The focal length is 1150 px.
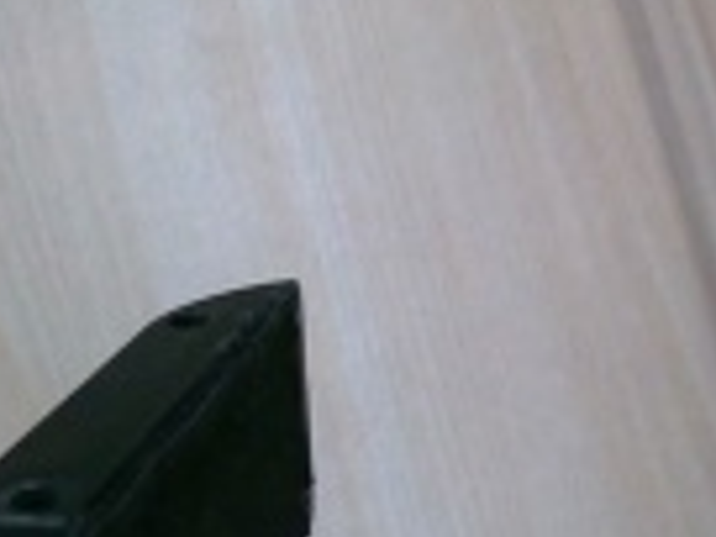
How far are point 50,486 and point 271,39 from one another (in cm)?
16.8

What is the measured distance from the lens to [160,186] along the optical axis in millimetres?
233

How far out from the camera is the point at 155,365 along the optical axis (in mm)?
87

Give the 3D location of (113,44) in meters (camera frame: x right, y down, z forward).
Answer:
(-0.046, -0.044, 0.240)

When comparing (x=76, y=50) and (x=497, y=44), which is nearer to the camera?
(x=497, y=44)

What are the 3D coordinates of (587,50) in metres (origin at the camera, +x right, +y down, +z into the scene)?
(0.043, -0.041, 0.210)

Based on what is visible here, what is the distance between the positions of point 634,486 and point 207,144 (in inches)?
4.09

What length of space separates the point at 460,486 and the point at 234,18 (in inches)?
3.95

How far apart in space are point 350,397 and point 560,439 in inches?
1.57

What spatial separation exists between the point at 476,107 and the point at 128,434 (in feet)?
0.489

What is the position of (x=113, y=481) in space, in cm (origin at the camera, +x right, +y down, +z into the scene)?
(-1.4, 1.2, 7.1)

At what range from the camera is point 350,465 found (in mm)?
216

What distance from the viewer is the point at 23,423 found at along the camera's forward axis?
23.7 centimetres

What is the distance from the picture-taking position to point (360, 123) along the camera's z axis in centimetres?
22.2

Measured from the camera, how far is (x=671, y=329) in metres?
0.200

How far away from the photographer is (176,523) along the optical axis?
77 mm

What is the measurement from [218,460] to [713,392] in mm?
135

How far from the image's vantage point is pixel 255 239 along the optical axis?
226 millimetres

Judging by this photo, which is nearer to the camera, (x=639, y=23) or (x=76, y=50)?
(x=639, y=23)

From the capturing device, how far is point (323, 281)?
221mm

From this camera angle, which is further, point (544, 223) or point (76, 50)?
point (76, 50)
